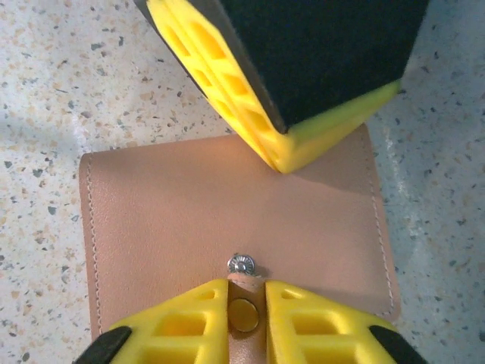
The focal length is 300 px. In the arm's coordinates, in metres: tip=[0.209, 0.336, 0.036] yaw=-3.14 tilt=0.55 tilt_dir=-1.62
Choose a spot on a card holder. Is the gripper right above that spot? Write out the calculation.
Card holder: at (167, 220)
Spot straight below the gripper: (247, 295)
Gap right in the image ≈ -0.027 m
Gap up in the image ≈ 0.023 m
Image right, in the arm's axes = (cos(yaw), sin(yaw)) = (cos(-3.14), sin(-3.14)) = (-1.000, -0.002)
Image up, in the arm's axes = (-sin(yaw), cos(yaw)) = (0.002, -1.000)
Move = gap right * image right + gap up * image up = -0.027 * (-1.000, -0.002) + 0.023 * (0.002, -1.000) = (0.027, -0.023) m
Target = tip + move = (0.209, 0.336) + (0.027, -0.023) = (0.236, 0.313) m
Distance to move = sqrt(0.027^2 + (-0.023)^2) = 0.035 m
Lined up (within 0.02 m)? 0.035 >= 0.02, so no
